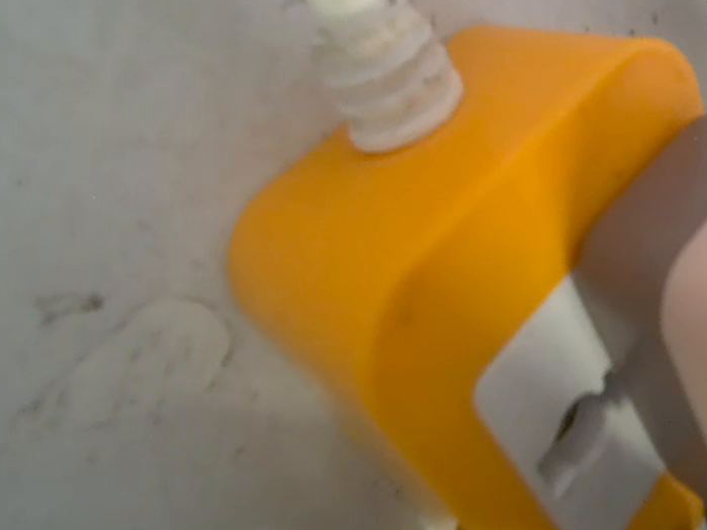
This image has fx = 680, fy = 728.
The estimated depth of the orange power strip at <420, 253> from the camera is 6.0 centimetres.
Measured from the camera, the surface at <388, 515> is 10.4 centimetres away.
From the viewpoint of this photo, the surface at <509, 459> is 7.0 centimetres away.
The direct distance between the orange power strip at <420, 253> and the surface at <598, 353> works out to 2.5 centimetres.
